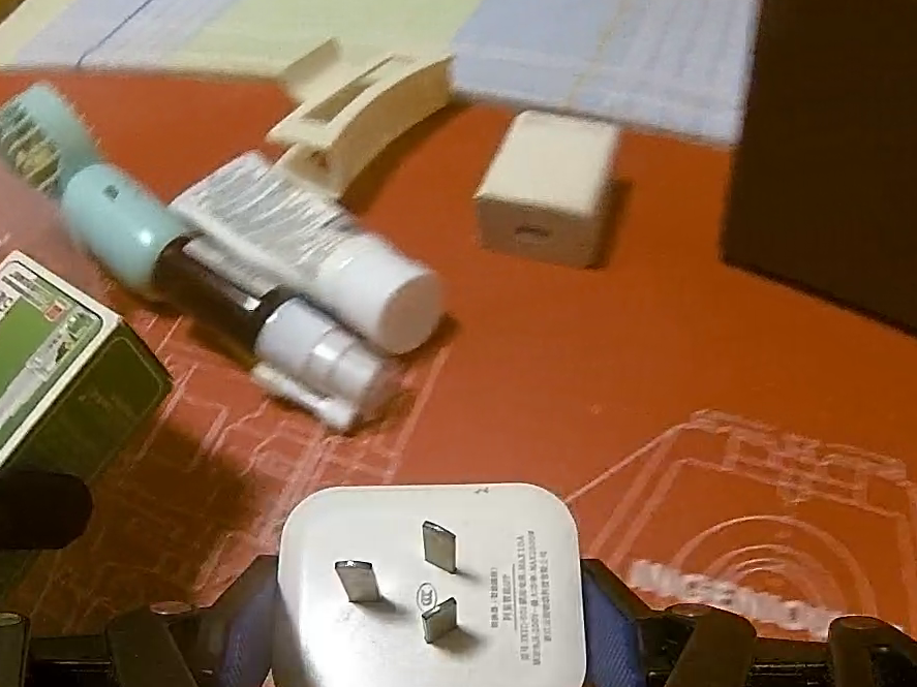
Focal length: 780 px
Which side of the photo, top or bottom, should a crop start from so that the white plug adapter at column 354, row 665 disappears before the small white bottle at column 267, row 217?
Answer:
bottom
If you ran a tape measure from the lens to each object, which of the white plug adapter at column 354, row 665 or the white cap at column 381, row 292 would give the larger reading?
Answer:
the white cap
